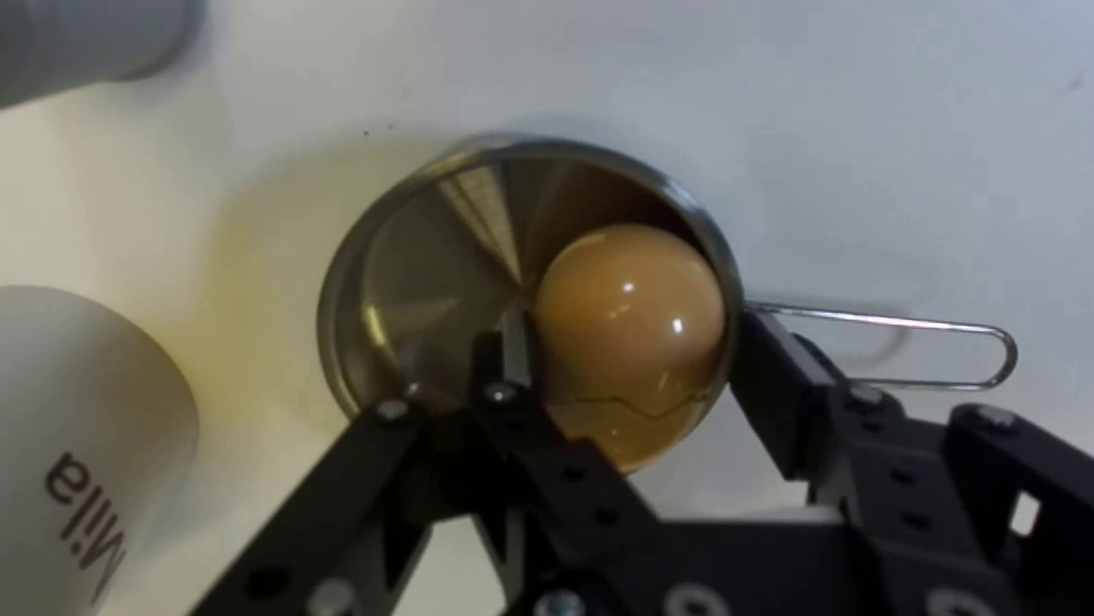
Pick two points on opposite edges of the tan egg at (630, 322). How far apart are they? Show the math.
Real span: about 5.6 cm
Endpoints: (616, 224), (652, 461)
Apparent span = sqrt((652 - 616)^2 + (461 - 224)^2) = 240 px
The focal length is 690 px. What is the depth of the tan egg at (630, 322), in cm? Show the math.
Depth = focal length * real span / apparent span = 690 * 5.6 / 240 = 16.1 cm
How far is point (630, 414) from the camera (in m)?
0.16
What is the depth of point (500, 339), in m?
0.16
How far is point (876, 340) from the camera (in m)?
0.18
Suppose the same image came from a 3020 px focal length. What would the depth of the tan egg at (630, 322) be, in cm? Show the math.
Depth = focal length * real span / apparent span = 3020 * 5.6 / 240 = 70.5 cm
